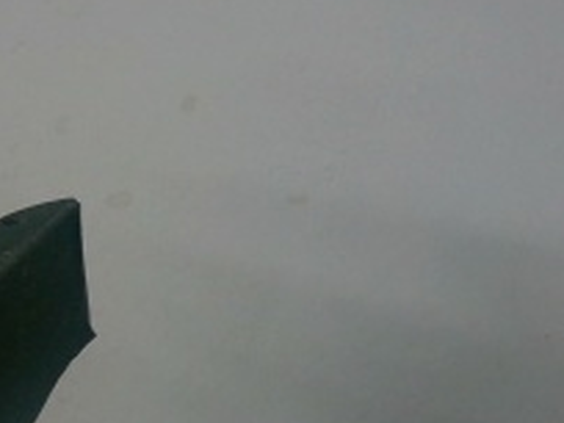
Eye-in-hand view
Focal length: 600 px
The camera sees the point at column 330, row 6 at a depth of 8.9 in.
From where the picture was taken, the point at column 526, row 145 is about 7.0 in away.
From the lens, the point at column 264, row 261 is about 6.8 in away.
The camera is separated from the point at column 103, row 230 by 7.4 in.
Judging by eye, the point at column 62, row 413 is 6.2 in from the camera.
The depth of the point at column 382, row 391 is 5.8 in.
